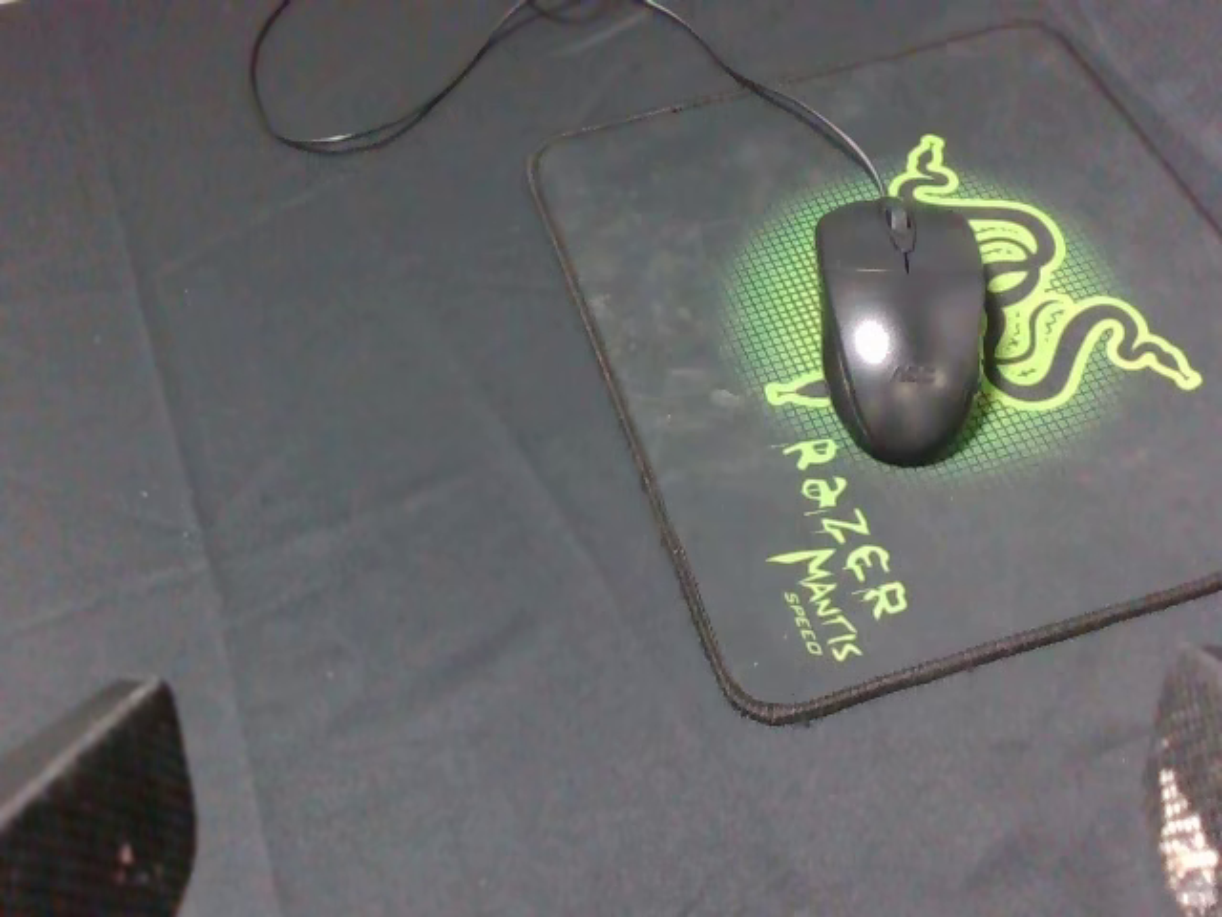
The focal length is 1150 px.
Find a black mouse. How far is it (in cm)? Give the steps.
Location: (902, 268)
Edge pixels: (823, 336), (981, 327)
Size in the image = √((981 - 823)² + (336 - 327)²) = 158 px
Real size ≈ 5.3 cm
Distance from the camera = focal length × real size / size in the image = 1150 × 5.3 / 158 = 38.6 cm
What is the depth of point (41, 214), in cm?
49.2
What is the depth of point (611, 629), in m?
0.379
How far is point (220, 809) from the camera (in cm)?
35.4
